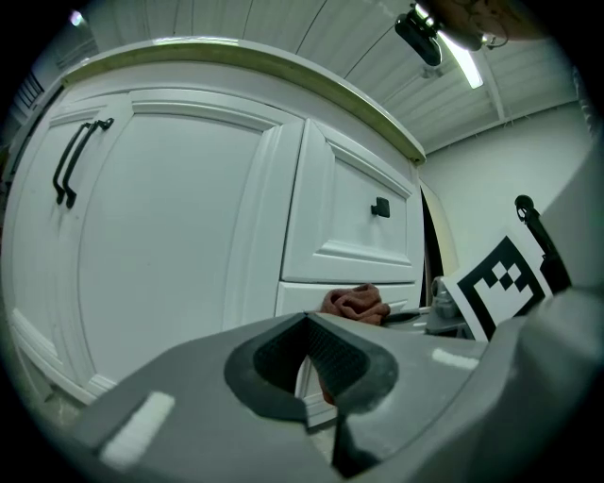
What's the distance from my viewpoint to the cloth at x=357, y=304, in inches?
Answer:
Approximately 5.3in.
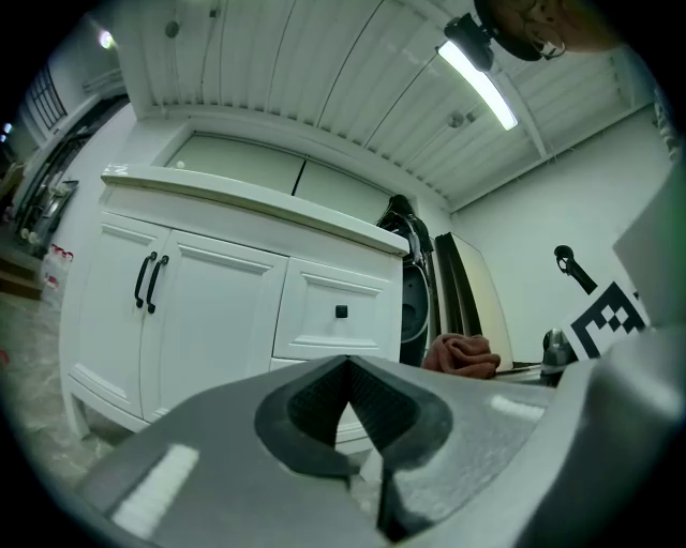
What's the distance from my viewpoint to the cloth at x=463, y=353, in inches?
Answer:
Approximately 5.0in.
